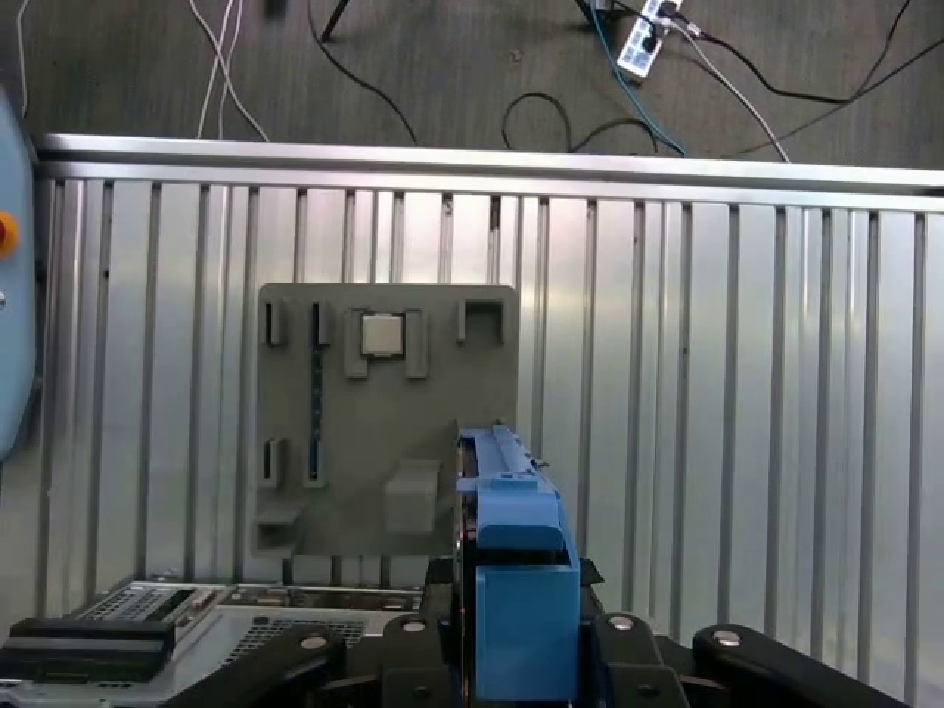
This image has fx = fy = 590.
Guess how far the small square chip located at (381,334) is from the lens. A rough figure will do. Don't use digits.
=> four hundred sixty-three millimetres
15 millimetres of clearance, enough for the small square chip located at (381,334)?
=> no
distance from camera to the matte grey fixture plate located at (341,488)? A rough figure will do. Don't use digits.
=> four hundred seventy millimetres
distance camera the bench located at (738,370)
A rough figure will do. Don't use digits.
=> four hundred eighty-six millimetres
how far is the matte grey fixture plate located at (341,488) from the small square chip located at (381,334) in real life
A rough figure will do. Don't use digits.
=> one hundred twenty-eight millimetres
